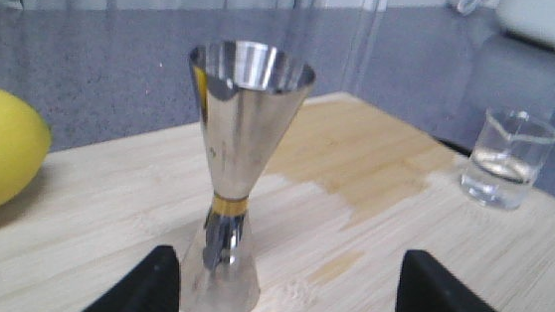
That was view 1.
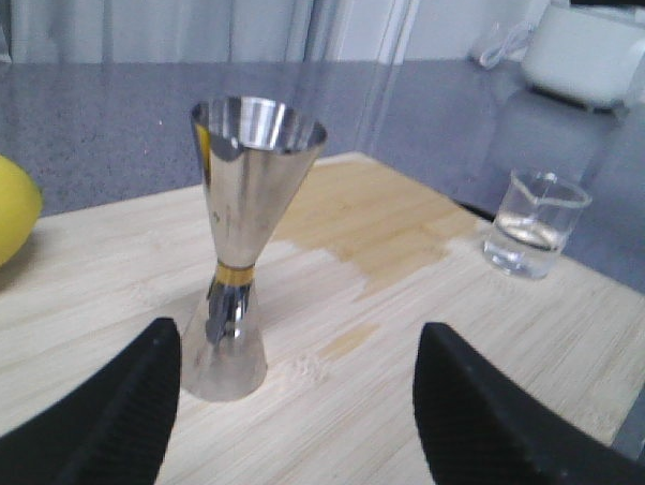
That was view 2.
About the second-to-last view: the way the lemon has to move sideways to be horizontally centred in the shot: right.
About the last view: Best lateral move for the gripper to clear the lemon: right.
